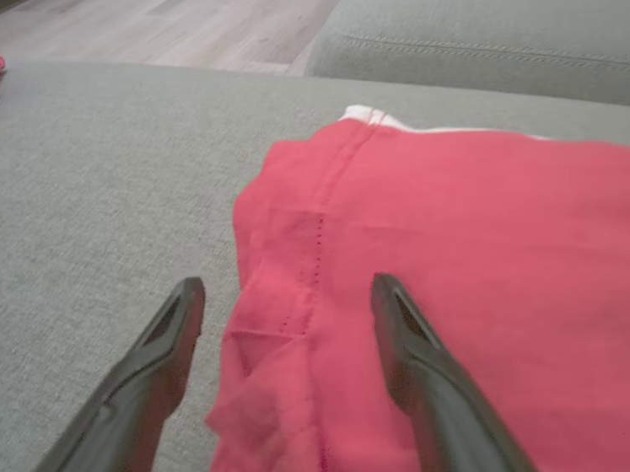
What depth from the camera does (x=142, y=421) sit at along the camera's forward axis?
0.068 m

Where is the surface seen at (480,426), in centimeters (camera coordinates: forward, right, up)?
(6.8, 2.7, -3.1)

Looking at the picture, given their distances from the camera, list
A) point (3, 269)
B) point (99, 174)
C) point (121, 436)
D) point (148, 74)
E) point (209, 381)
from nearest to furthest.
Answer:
point (121, 436)
point (209, 381)
point (3, 269)
point (99, 174)
point (148, 74)

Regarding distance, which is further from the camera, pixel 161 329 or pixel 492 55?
pixel 492 55

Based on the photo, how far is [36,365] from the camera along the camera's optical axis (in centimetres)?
14.3

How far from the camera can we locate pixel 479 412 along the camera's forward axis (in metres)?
0.070

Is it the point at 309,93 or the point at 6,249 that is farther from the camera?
the point at 309,93

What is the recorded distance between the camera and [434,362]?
81mm

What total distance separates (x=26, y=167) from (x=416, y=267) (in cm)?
23.5

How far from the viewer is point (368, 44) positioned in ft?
1.564

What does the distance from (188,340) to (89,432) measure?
29 millimetres

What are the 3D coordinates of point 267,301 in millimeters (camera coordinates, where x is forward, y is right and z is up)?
(114, -13, -18)

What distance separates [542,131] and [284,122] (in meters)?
0.146

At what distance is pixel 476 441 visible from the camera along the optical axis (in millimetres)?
65

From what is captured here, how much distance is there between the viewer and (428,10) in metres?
0.464

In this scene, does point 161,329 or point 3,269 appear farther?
point 3,269

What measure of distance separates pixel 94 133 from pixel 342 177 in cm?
20.1

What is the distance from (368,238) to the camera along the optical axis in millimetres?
120

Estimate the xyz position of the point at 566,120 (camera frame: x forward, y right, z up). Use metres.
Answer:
(0.255, 0.146, 0.067)

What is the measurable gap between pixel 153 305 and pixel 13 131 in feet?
0.675

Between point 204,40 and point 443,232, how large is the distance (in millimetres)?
1415

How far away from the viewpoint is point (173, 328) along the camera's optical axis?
86 millimetres

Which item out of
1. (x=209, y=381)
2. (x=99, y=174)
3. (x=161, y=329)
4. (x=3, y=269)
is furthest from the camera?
(x=99, y=174)
